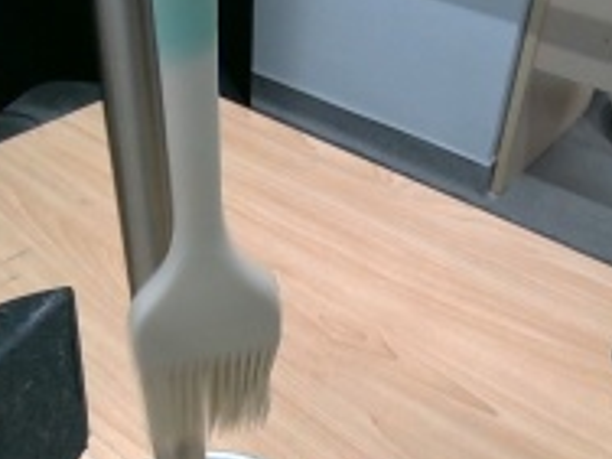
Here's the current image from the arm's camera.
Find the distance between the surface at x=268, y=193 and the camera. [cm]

59.8 cm

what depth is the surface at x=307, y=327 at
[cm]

47.3 cm

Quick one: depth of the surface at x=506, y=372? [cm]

44.5 cm

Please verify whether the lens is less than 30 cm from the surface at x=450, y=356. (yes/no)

no

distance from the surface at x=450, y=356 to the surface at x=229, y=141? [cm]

31.3 cm

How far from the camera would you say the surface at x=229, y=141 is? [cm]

66.5 cm

